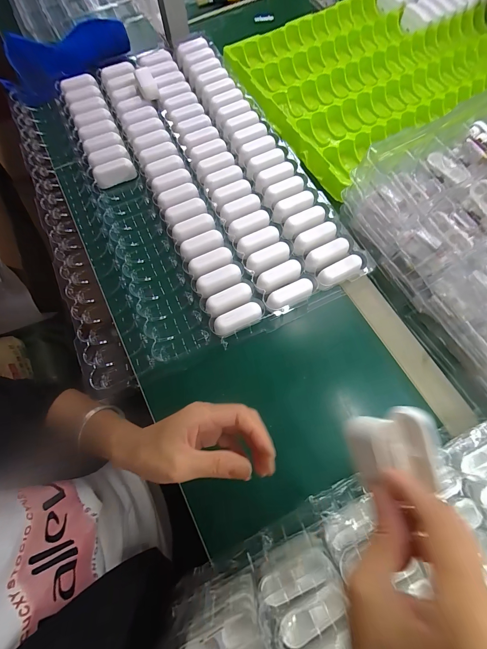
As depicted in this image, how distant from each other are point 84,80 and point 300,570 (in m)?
0.769

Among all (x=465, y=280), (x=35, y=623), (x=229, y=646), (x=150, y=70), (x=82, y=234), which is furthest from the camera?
(x=150, y=70)

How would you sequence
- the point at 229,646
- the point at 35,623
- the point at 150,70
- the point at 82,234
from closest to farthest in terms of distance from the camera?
the point at 35,623, the point at 229,646, the point at 82,234, the point at 150,70

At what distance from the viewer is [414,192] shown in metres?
0.337

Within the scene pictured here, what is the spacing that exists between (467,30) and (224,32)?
518mm

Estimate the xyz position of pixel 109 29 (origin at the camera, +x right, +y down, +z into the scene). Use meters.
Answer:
(-0.262, -0.575, 0.500)

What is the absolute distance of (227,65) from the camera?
18.61 inches

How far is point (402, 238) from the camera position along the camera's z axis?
335mm

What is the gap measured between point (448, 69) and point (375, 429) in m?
0.667

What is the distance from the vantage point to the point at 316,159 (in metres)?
0.412

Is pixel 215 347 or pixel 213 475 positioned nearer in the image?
pixel 213 475

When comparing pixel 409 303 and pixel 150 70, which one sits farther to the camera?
pixel 150 70

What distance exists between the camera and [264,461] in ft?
0.784

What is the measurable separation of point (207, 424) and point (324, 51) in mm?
675

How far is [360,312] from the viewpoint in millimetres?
371

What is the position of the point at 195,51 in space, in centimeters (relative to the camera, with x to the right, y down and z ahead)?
(-8.9, -50.5, 47.6)

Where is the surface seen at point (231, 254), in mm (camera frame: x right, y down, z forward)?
(-17, -96, 363)

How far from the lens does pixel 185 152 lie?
0.414m

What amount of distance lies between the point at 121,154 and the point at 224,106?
18.9 cm

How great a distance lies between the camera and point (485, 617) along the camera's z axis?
12.5cm

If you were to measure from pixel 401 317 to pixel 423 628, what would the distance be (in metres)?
0.304

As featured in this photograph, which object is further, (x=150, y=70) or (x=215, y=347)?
(x=150, y=70)

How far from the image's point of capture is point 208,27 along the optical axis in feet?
1.969
